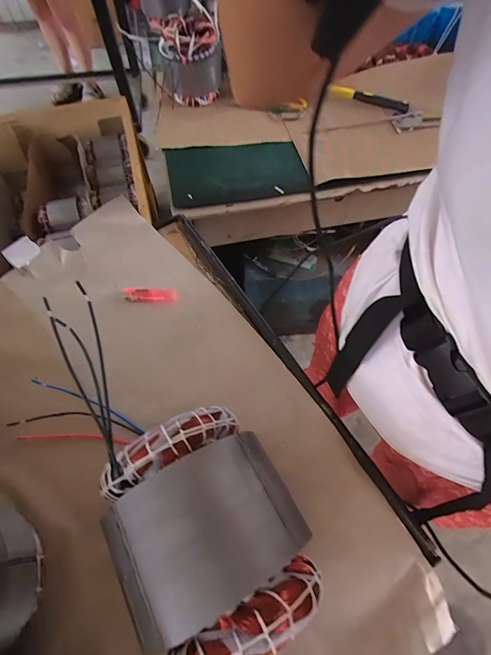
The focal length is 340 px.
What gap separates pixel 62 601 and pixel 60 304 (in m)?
0.37

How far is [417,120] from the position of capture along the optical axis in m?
0.85

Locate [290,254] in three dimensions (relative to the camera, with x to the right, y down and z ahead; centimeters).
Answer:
(14.6, -23.7, 111.4)

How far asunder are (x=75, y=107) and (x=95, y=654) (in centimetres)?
165.8

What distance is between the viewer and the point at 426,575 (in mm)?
345

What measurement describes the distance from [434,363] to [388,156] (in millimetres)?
775

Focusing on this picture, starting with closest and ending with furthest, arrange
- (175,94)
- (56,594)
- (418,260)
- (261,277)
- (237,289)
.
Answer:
(418,260) → (56,594) → (237,289) → (175,94) → (261,277)

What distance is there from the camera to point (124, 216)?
22.63 inches

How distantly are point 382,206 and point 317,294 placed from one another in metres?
0.38

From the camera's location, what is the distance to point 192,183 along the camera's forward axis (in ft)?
2.41

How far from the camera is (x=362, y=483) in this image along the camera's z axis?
1.276ft

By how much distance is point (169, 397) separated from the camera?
45.3 cm

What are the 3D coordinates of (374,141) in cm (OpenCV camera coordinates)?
(32.3, -46.3, 85.3)

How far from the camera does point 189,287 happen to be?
53.4cm

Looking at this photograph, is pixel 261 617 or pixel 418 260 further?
pixel 418 260

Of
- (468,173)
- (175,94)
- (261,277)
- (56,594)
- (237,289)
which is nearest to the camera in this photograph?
(468,173)

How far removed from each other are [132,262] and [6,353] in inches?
8.82

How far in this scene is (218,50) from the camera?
845 mm

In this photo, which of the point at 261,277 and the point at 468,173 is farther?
the point at 261,277

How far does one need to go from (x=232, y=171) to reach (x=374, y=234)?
0.54 m

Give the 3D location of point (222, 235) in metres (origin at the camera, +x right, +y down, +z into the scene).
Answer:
(-0.056, -0.223, 0.830)

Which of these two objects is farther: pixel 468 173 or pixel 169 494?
pixel 169 494

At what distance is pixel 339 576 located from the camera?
1.145ft
